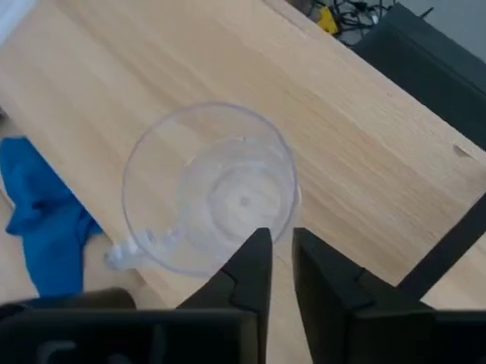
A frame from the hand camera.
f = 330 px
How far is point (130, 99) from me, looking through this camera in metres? 0.254 meters, roughly.
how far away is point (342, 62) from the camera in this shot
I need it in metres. Looks like 0.218 meters.
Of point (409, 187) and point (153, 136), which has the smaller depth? Point (409, 187) is nearer.
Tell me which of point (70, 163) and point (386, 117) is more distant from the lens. Looks like point (70, 163).
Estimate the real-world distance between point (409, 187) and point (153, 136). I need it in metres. ~0.176 meters
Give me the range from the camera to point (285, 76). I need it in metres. About 0.226 meters.
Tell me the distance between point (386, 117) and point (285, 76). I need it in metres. About 0.073 meters apart.
